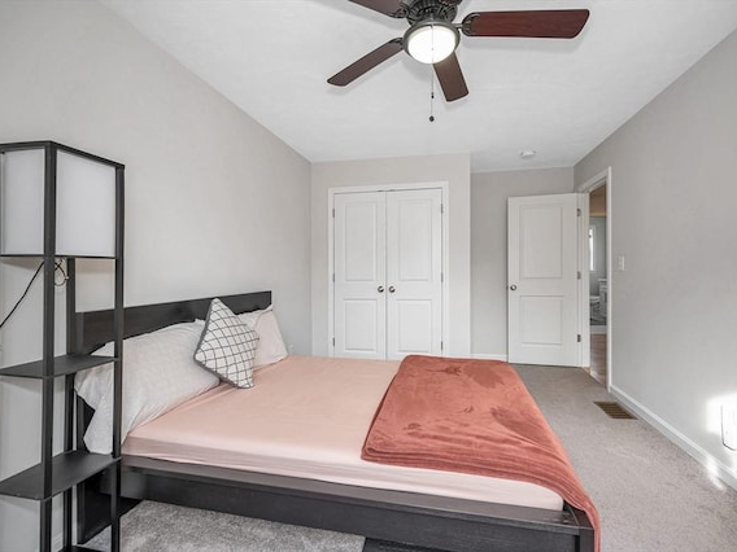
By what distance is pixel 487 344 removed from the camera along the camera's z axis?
174 inches

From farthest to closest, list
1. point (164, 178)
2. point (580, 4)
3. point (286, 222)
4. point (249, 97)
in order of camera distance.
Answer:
point (286, 222) → point (249, 97) → point (164, 178) → point (580, 4)

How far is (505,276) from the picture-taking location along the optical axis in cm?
434

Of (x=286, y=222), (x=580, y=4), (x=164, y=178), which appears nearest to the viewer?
(x=580, y=4)

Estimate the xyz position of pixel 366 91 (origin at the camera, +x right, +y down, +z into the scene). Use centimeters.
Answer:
(0, -132, 240)

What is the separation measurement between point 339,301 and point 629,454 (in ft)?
9.53

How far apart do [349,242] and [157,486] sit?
113 inches

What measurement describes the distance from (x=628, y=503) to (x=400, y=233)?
2868mm

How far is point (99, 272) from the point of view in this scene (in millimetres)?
1673

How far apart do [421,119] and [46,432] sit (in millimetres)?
2897

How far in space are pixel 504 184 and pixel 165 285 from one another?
3961 millimetres

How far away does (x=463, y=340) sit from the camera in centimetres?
359

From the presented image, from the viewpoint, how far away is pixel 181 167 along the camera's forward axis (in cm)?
214

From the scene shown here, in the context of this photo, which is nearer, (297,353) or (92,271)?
(92,271)

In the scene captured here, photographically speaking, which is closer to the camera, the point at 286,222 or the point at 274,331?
the point at 274,331

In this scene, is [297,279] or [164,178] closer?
[164,178]

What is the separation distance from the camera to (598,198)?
20.2ft

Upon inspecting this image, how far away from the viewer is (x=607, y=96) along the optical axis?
7.83 ft

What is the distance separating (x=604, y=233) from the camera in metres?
7.38

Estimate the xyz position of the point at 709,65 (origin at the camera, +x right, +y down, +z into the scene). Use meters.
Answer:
(2.01, -1.24, 1.87)

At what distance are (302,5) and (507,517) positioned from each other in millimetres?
2297

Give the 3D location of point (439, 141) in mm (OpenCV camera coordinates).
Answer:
(716, -1338, 3309)

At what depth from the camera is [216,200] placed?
243 cm
